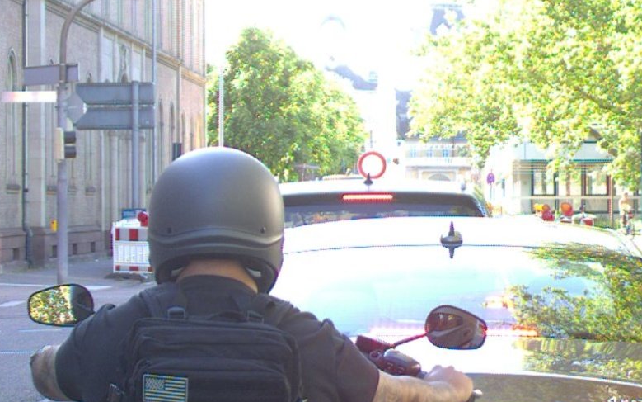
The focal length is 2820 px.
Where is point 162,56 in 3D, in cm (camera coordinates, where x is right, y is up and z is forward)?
(-444, 403, 7984)

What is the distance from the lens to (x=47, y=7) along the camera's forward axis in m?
60.8

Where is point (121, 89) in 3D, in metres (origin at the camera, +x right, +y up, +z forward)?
(-4.56, 2.54, 65.11)

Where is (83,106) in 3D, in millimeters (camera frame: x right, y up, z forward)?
(-5345, 2114, 64050)

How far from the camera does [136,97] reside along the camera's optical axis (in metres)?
65.1

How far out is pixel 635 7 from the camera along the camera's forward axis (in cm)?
7553

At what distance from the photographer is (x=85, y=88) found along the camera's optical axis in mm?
64208

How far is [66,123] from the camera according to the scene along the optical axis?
61164mm

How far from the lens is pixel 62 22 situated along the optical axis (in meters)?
61.1

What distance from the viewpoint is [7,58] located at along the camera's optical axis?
5558 cm

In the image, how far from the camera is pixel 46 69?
6061 cm

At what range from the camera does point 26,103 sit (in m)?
58.0
